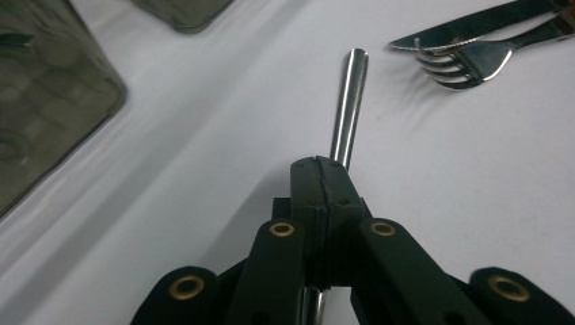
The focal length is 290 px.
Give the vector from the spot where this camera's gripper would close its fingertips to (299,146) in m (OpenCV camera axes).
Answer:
(-0.006, -0.013, 0.008)

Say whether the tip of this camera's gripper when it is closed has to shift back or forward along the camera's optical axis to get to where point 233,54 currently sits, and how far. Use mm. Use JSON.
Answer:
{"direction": "forward", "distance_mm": 22}

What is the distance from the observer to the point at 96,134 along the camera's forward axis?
0.378ft

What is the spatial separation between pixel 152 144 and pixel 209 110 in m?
0.03

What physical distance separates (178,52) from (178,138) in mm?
44

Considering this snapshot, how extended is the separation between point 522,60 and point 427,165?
85 mm

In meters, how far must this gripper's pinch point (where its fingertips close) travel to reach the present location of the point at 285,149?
0.02

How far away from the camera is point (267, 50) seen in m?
0.14

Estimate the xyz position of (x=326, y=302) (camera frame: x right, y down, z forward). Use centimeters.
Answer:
(1.1, 4.1, 8.4)

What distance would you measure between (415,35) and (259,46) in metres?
0.08

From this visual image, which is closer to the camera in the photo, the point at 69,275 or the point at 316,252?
the point at 316,252

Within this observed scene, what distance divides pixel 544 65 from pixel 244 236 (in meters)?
0.17

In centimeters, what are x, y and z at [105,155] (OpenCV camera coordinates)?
(-7.0, -0.3, 11.2)

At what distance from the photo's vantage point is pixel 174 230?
0.10m

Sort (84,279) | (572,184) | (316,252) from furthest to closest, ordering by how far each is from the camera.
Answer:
(572,184)
(84,279)
(316,252)

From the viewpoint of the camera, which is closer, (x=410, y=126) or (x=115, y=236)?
(x=115, y=236)

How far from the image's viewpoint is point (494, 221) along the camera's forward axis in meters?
0.12

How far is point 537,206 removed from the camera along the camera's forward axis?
11.9cm

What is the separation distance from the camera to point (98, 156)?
112 millimetres

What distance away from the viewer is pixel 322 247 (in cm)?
7.5

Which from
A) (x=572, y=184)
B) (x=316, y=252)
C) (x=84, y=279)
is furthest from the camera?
(x=572, y=184)

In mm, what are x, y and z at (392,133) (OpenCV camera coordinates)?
(46, -12, 126)

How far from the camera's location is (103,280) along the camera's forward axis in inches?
3.81

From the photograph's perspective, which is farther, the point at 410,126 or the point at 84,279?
the point at 410,126

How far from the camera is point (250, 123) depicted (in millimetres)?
122

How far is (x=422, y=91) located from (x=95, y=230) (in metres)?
0.15

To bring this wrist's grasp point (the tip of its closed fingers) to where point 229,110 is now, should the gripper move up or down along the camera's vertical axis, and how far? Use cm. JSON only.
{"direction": "up", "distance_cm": 2.8}
